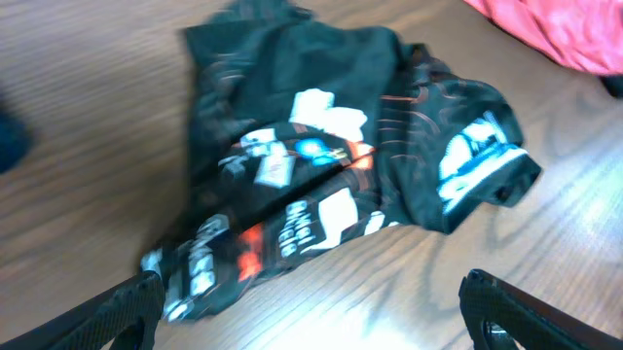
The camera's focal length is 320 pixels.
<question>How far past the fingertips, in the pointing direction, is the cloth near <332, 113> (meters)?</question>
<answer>Still 0.174 meters.</answer>
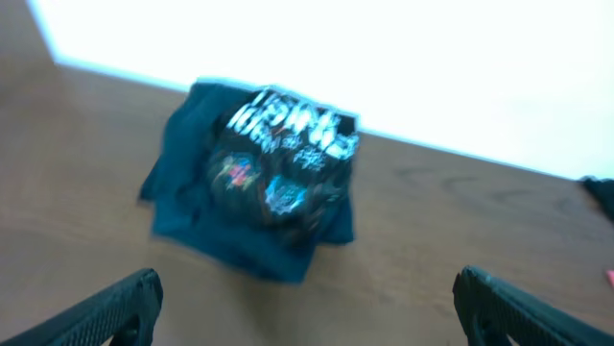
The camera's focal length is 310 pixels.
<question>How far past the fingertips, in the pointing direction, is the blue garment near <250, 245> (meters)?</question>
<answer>Still 0.261 meters.</answer>
